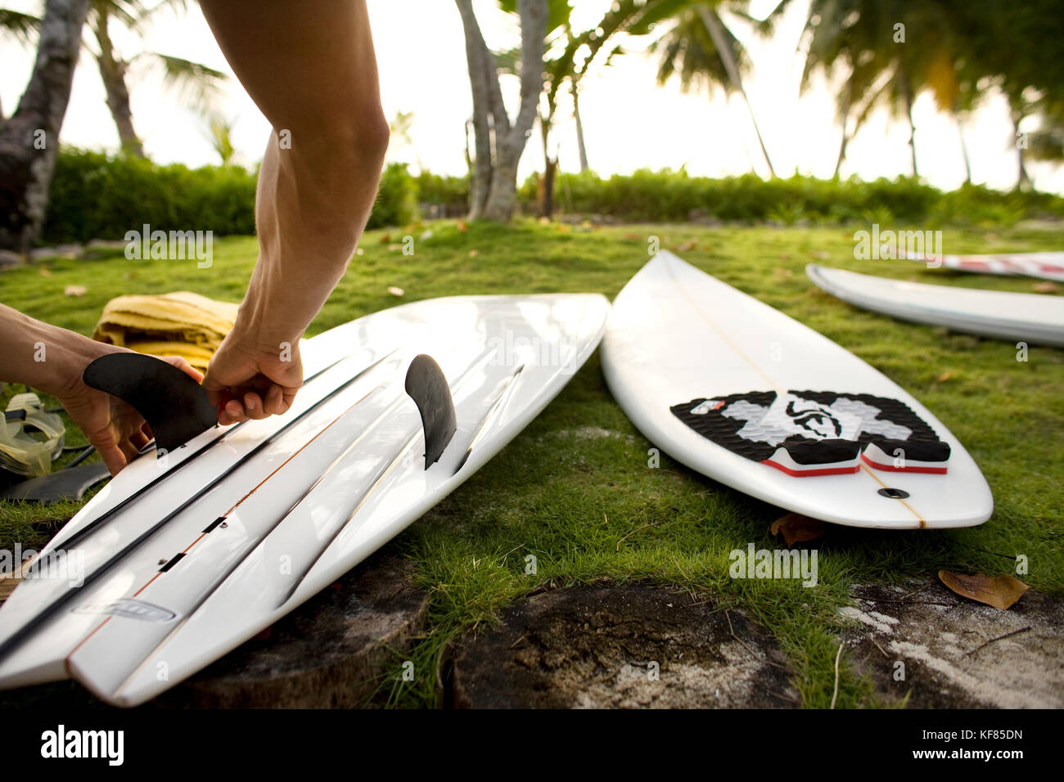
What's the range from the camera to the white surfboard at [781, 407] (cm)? 87.7 cm.
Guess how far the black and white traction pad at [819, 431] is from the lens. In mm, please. 816 mm.
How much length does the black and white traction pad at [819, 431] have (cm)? 32.3 cm.
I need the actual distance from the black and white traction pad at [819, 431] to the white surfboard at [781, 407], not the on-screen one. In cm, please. 7.0 cm.
